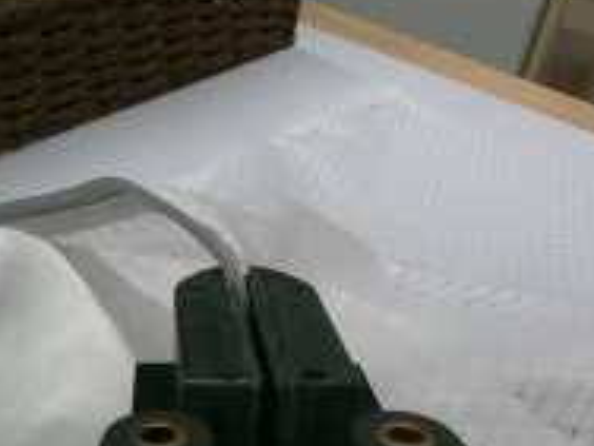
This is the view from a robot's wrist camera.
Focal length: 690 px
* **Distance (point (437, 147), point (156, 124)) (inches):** 6
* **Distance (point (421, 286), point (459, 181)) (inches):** 3
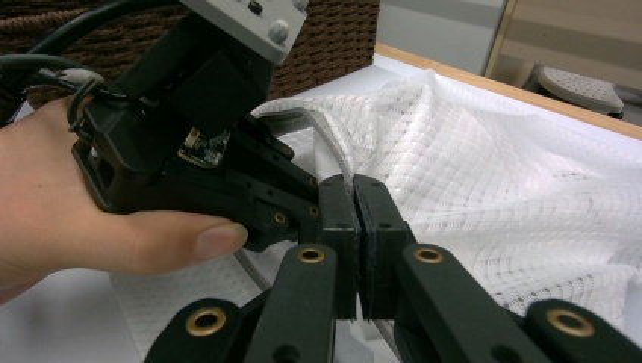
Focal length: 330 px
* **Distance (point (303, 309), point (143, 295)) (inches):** 6
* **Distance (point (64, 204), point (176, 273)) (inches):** 5
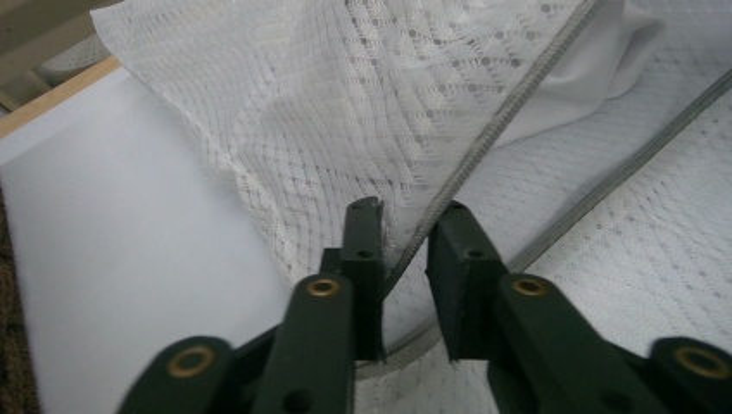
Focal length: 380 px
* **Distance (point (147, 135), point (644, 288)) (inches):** 11
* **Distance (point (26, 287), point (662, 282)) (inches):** 11
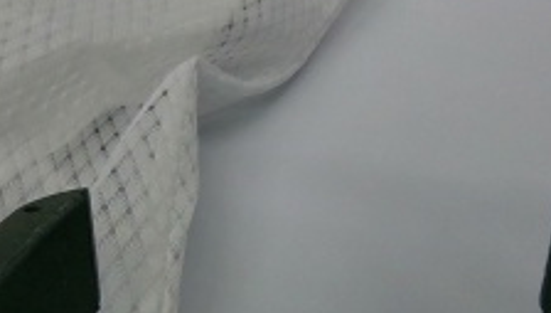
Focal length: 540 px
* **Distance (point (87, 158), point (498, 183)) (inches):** 5
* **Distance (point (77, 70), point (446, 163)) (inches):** 5
